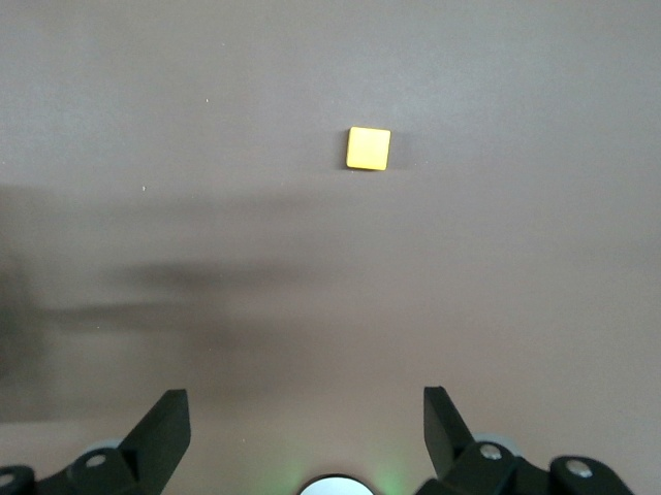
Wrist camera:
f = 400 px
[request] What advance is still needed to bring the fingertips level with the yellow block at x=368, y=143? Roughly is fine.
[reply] Roughly 38 centimetres.
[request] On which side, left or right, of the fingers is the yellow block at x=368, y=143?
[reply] Pretty sure it's right.
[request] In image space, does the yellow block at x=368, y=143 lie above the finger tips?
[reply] Yes.
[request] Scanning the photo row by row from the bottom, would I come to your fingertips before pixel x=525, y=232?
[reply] Yes.
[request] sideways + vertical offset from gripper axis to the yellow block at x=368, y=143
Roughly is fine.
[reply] Shift 6 centimetres to the right and 15 centimetres up.
